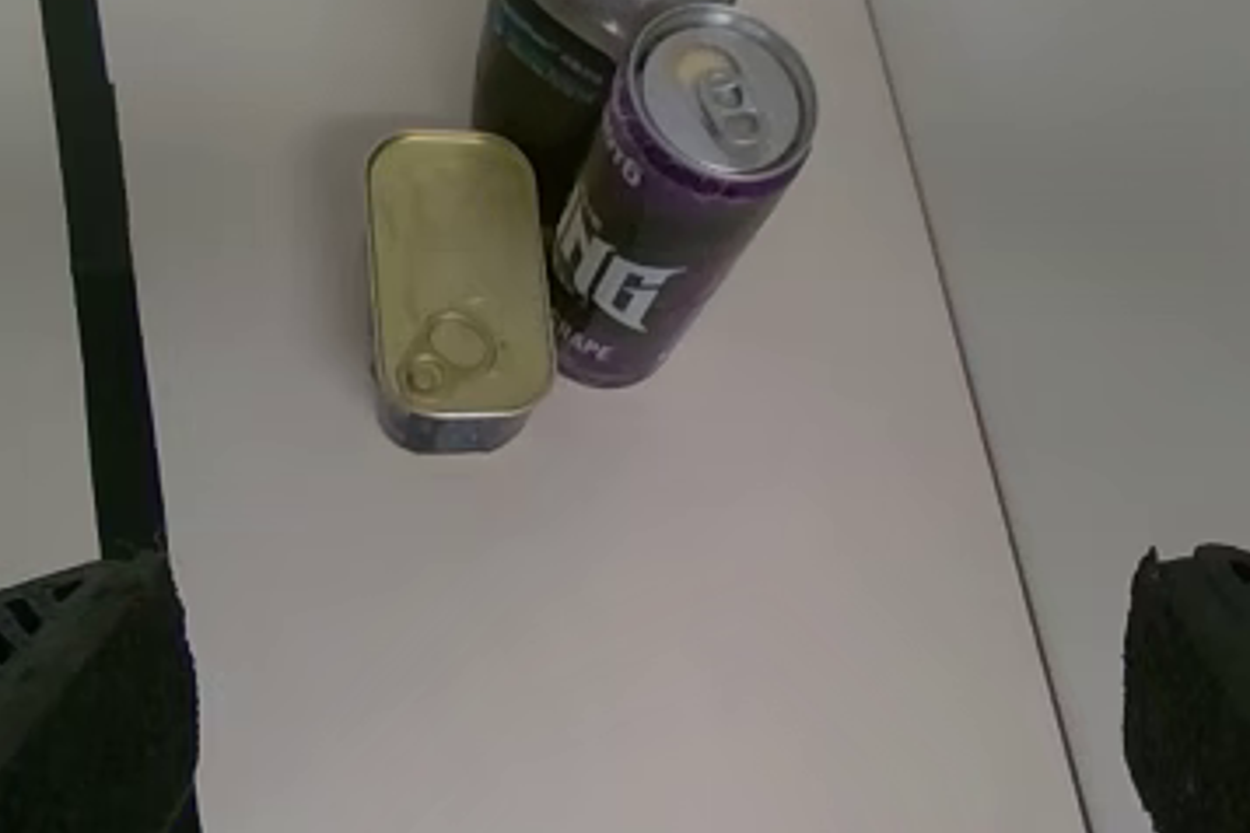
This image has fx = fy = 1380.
Depth of the can at (712, 103) from the viewer in centimetres? Use a full sentence.
The can at (712, 103) is at a depth of 37 cm.
I need the width of the can at (712, 103). Give it in centimetres. Use a full sentence.
In reality, the can at (712, 103) is 5 cm wide.
